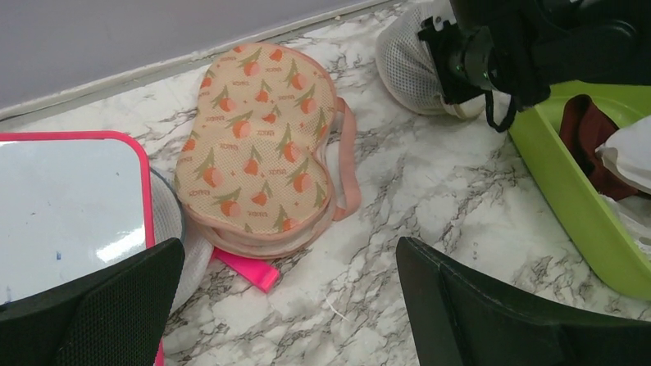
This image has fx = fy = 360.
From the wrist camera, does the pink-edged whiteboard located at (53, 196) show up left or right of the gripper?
left
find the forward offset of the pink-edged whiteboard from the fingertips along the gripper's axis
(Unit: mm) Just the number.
81
